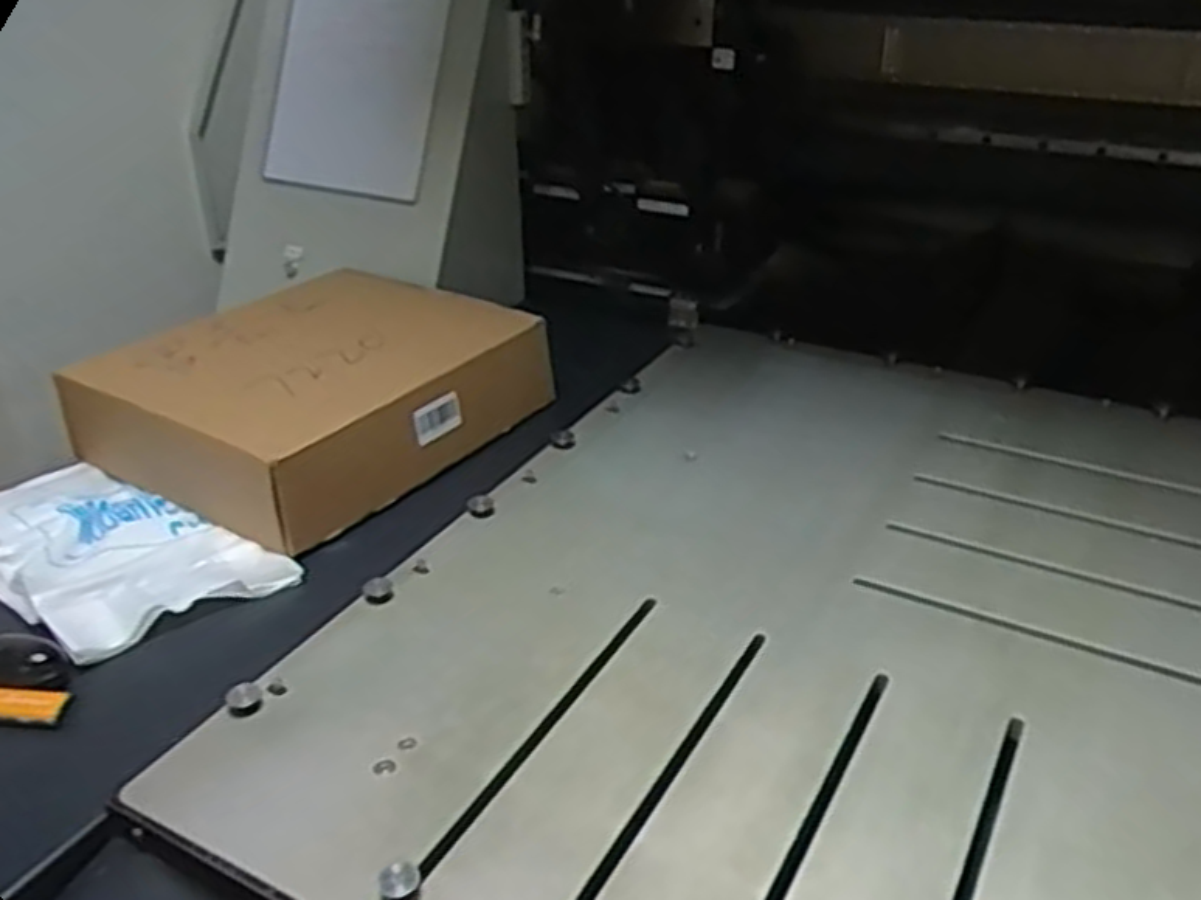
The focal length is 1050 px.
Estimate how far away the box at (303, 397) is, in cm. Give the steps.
Edge pixels: (105, 473), (538, 316)
Physical size ≈ 40.1 cm
Apparent size = √((538 - 105)² + (473 - 316)²) = 461 px
Depth = focal length × physical size / apparent size = 1050 × 40.1 / 461 = 91.3 cm
